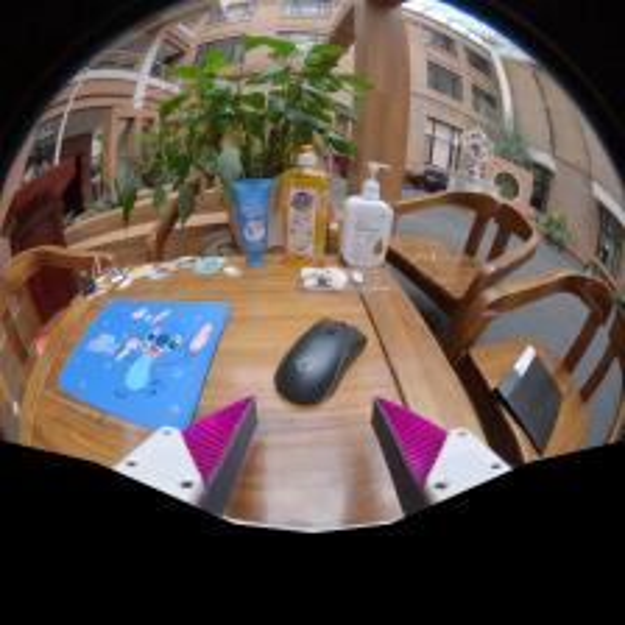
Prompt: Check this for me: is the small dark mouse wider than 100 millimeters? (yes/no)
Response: no

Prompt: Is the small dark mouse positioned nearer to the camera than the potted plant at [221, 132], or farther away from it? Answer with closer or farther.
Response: closer

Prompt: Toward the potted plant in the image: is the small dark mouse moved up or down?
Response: up

